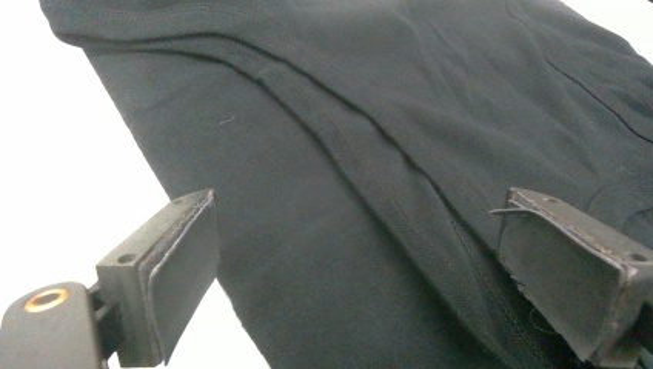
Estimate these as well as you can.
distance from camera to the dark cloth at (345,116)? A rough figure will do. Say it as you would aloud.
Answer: Seventeen centimetres
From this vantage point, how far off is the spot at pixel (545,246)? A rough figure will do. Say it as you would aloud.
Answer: Eight centimetres
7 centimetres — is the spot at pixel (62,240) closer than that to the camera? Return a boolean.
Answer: False
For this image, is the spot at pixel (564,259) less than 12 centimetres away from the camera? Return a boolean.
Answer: True
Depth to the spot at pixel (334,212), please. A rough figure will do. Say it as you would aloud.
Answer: Fourteen centimetres
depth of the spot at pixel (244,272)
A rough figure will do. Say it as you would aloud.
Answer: Twelve centimetres
